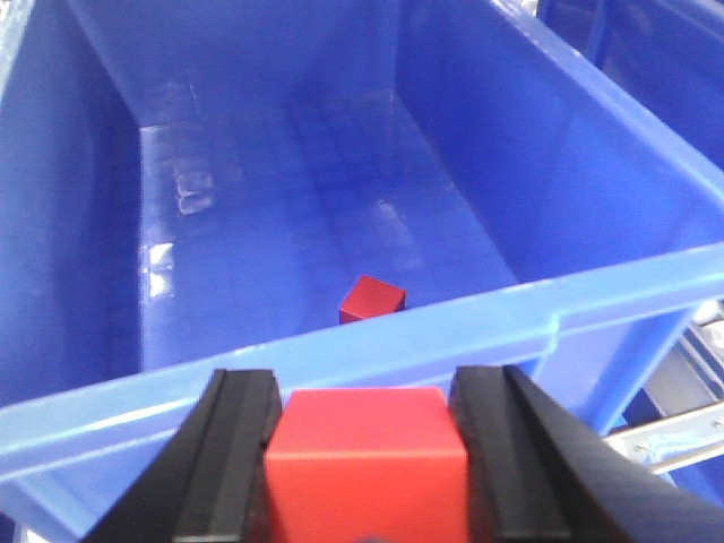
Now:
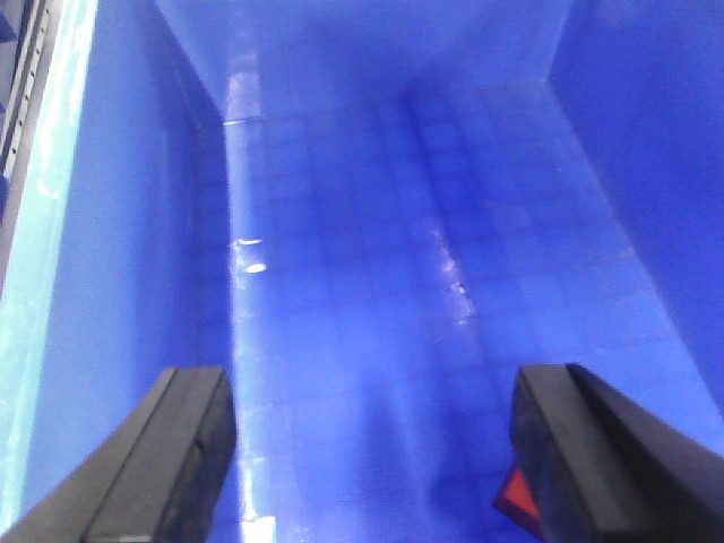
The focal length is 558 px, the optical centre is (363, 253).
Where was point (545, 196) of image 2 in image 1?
[391, 158]
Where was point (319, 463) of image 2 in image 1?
[208, 327]
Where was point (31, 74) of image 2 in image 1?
out of view
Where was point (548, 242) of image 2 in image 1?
[391, 185]
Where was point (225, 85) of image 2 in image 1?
[141, 98]
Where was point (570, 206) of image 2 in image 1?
[409, 162]
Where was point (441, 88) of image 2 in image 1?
[312, 95]
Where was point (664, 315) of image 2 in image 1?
[471, 216]
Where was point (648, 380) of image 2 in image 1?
[458, 256]
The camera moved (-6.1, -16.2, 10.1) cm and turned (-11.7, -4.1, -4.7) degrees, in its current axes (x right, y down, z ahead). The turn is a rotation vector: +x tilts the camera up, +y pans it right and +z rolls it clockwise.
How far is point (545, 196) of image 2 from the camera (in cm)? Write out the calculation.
Same point in image 1: (391, 158)
Lens distortion: small
With the camera's turn undone = (391, 158) rotated by (11.7, 4.1, 4.7) degrees = (447, 38)
Parallax in y = 38 − 196 = -158 px
Pixels from centre = 38 − 253 = -215 px
Depth = (focal length × move down − pixels from centre × move ahead) ÷ parallax = (558 × (-16.2) − (-215) × 10.1) ÷ (-158) = (-9039.6 − (-2171.5)) ÷ (-158) = -6868.1 ÷ (-158) = 43.5 cm
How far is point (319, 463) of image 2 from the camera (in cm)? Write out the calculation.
Same point in image 1: (208, 327)
Lens distortion: small
With the camera's turn undone = (208, 327) rotated by (11.7, 4.1, 4.7) degrees = (250, 201)
Parallax in y = 201 − 463 = -262 px
Pixels from centre = 201 − 253 = -52 px
Depth = (focal length × move down − pixels from centre × move ahead) ÷ parallax = (558 × (-16.2) − (-52) × 10.1) ÷ (-262) = (-9039.6 − (-525.2)) ÷ (-262) = -8514.4 ÷ (-262) = 32.5 cm
